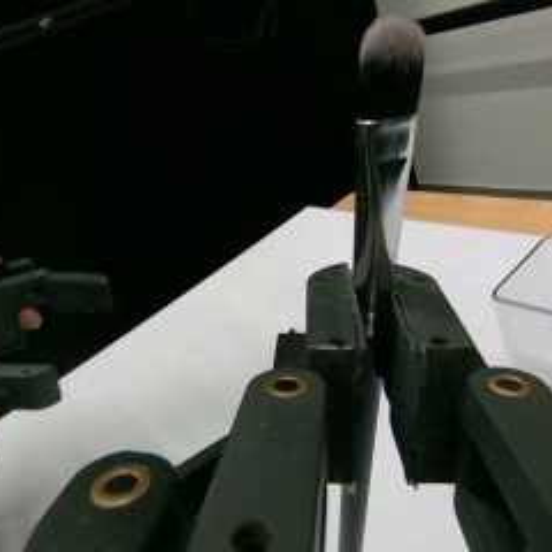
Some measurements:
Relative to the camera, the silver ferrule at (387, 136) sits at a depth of 8 cm.
